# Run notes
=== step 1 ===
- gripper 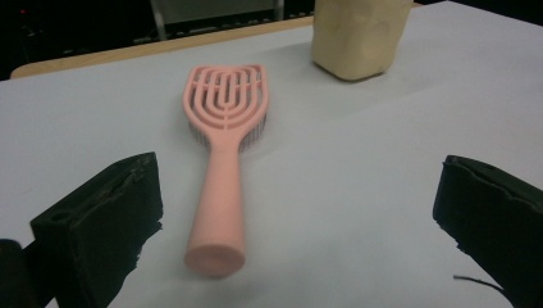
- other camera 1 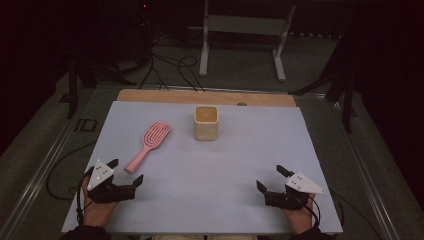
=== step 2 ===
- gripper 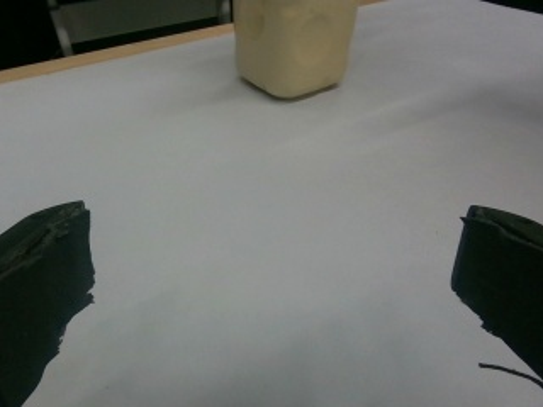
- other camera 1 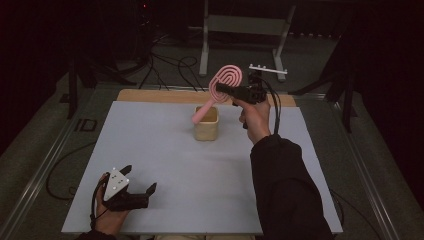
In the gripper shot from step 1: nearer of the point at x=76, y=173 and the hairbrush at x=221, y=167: The hairbrush at x=221, y=167.
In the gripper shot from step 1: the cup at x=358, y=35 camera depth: 284 mm.
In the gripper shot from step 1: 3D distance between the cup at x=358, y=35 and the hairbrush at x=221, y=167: 205 mm.
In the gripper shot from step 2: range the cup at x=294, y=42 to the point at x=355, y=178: 119 mm.
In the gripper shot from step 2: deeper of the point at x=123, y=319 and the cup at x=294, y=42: The cup at x=294, y=42.
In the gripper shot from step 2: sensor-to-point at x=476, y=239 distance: 88 mm.
